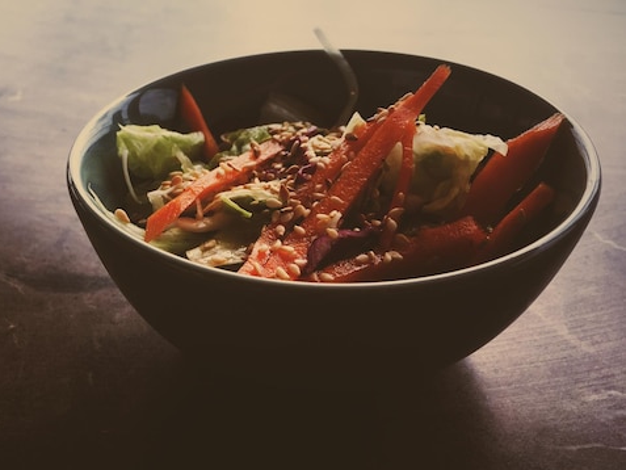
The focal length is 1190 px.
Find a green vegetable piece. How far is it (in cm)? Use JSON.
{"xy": [156, 149], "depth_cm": 41.7}
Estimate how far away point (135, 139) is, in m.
0.410
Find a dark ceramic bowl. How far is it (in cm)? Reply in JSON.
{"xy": [307, 306], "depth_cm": 31.4}
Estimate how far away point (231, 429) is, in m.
0.374
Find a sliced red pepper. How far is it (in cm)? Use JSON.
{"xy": [348, 180], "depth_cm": 37.5}
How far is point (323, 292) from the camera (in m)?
0.311
